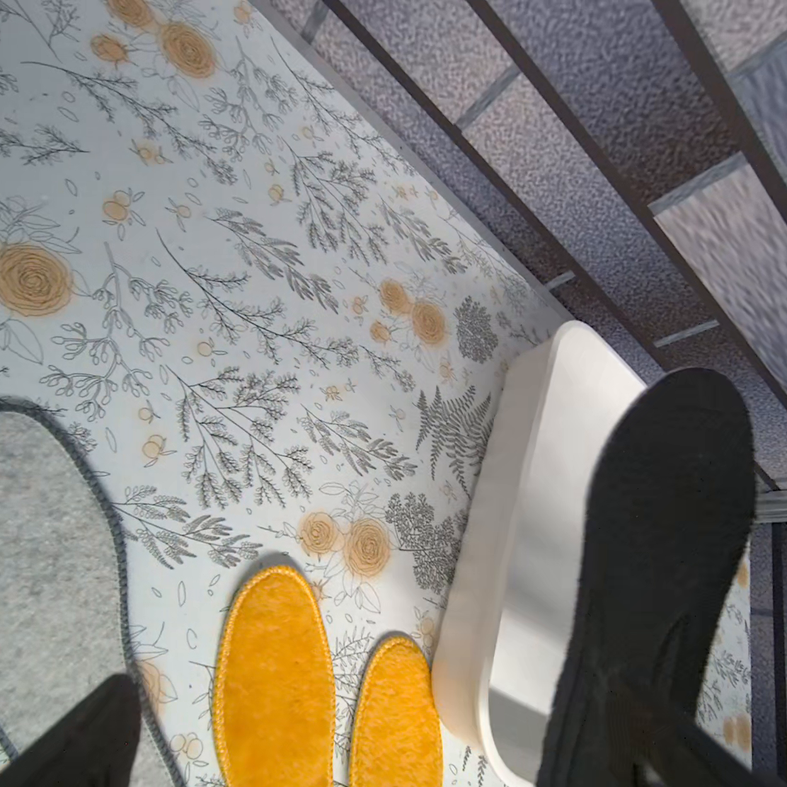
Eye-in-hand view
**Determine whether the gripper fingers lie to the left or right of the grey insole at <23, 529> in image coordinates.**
right

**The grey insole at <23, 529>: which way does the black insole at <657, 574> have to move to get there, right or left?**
left

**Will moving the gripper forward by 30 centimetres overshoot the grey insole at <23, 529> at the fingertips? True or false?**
True.

